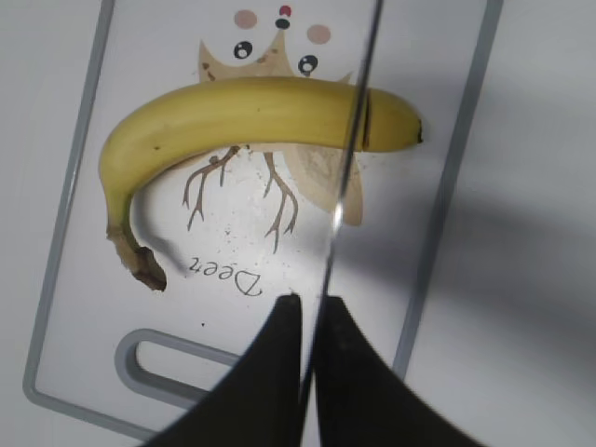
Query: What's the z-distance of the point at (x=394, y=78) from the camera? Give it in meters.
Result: 0.250 meters.
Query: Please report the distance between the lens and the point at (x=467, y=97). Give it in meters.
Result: 0.247 meters.
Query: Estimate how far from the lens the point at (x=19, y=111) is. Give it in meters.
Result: 0.287 meters.
